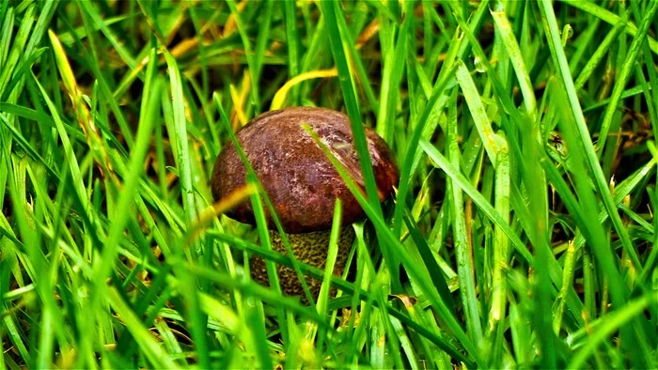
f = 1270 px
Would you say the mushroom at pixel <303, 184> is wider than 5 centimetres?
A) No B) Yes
B
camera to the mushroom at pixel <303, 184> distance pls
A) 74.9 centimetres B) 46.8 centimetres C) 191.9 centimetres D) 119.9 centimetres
B
